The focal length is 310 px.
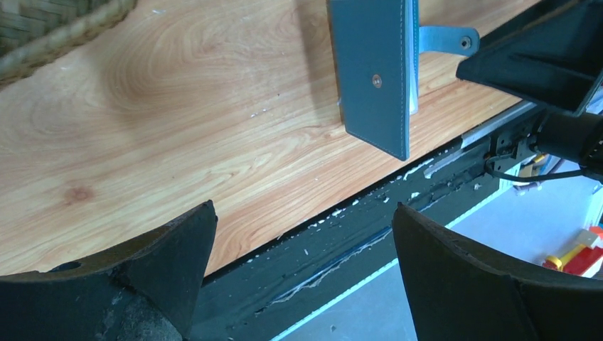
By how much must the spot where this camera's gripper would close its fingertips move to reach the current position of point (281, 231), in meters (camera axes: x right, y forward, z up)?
(-0.022, 0.140, -0.037)

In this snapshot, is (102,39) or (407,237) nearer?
(407,237)

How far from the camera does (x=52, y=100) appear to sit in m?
0.172

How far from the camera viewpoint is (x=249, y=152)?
24.1 cm

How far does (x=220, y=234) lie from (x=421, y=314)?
18.7 centimetres

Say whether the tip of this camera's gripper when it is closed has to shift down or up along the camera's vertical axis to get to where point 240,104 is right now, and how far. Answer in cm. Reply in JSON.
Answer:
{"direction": "up", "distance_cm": 6.8}

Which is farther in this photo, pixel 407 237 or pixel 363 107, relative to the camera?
pixel 363 107

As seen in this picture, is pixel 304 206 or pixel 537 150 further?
pixel 537 150

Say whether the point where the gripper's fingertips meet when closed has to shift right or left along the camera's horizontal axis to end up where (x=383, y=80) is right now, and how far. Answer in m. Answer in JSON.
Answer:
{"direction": "right", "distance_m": 0.051}

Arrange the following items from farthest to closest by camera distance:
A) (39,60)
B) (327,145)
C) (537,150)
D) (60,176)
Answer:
(537,150) > (327,145) > (60,176) > (39,60)

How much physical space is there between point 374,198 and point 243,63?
19.5 centimetres

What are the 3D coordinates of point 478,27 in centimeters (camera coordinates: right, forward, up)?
(16.8, 29.7, 14.3)

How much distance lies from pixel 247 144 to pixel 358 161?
113 millimetres

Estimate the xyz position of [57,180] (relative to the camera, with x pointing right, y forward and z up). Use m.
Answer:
(-0.155, 0.189, -0.004)

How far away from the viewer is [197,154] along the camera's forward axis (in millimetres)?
222

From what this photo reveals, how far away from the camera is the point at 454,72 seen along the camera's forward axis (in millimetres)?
307

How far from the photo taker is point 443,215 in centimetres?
39.9

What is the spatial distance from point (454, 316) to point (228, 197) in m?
0.194

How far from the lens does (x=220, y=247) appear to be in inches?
10.40

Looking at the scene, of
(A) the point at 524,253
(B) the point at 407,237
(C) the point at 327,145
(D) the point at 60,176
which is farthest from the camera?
(A) the point at 524,253

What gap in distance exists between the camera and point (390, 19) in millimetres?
173

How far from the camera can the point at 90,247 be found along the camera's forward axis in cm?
21.4

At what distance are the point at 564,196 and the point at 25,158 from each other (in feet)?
2.471

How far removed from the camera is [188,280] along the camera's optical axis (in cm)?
11.3

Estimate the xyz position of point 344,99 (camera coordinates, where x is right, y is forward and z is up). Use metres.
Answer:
(0.030, 0.247, 0.060)

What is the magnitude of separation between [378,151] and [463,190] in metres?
0.166

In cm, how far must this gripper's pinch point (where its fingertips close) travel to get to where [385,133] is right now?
10.3
